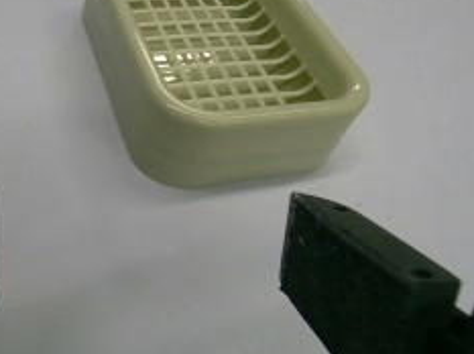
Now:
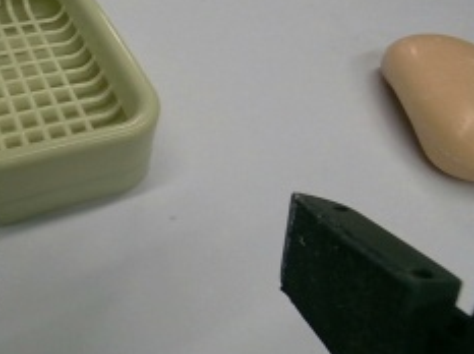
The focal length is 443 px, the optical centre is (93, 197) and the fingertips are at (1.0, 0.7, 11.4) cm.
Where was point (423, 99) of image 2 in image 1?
out of view
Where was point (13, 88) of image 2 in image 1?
[202, 56]
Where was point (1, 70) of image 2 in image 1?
[188, 38]
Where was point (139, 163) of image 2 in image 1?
[331, 145]
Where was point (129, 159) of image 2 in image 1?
[323, 139]
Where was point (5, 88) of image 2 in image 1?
[195, 55]
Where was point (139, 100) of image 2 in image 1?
[345, 80]
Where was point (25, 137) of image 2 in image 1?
[221, 103]
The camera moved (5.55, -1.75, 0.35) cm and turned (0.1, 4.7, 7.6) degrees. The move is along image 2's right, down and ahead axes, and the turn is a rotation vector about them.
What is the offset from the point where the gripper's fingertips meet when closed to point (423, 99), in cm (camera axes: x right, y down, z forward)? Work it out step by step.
Match in image 1: out of view, so can't triangulate
Depth by eye: about 19.9 cm
Right of the camera: about 15.0 cm
Down from the camera: about -4.5 cm
Offset = (right, down, depth) - fingertips = (15.0, -4.5, 19.9) - (1.0, 0.7, 11.4) = (14.0, -5.2, 8.5) cm
Is that point where the fingertips would close? no
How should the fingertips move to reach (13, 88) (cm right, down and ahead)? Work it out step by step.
Match in image 1: (202, 56)
Lens distortion: small
Without the rotation = (202, 56) rotated by (-0.1, -4.7, -7.6) degrees = (145, 48)
Parallax in x = 145 - 13 = 132 px
Pixels from centre = 145 - 93 = 52 px
Depth = (focal length * move right - pixels from centre * move ahead) / parallax = (443 * 5.55 - 52 * 0.35) / 132 = (2458.65 - 18.2) / 132 = 2440.45 / 132 = 18.5 cm
Right of the camera = (x - centre x) * depth / focal length = (13 - 93) * 18.5 / 443 = -3.3 cm
Down from the camera = (y - centre y) * depth / focal length = (88 - 197) * 18.5 / 443 = -4.6 cm
Offset = (right, down, depth) - fingertips = (-3.3, -4.6, 18.5) - (1.0, 0.7, 11.4) = (-4.3, -5.3, 7.1) cm
Is that point where the fingertips would close? no
